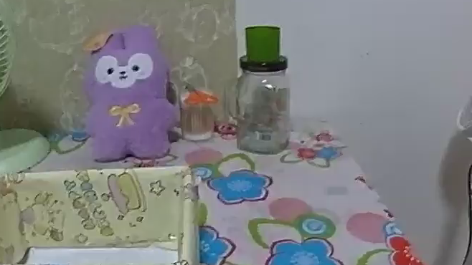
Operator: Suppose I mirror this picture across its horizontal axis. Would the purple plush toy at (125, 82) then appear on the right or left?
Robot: left
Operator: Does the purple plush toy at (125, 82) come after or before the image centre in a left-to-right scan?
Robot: before
